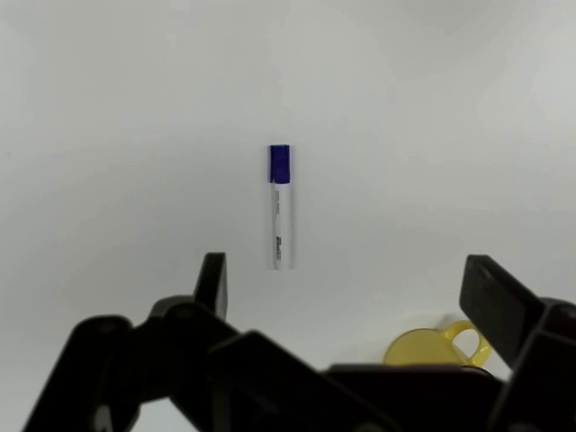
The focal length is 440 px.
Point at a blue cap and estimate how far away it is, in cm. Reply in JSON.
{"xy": [279, 150], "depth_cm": 42.8}
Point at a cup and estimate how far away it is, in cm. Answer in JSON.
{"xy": [423, 347], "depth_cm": 49.1}
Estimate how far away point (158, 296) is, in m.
0.460
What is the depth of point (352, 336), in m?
0.504
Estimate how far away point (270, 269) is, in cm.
46.9
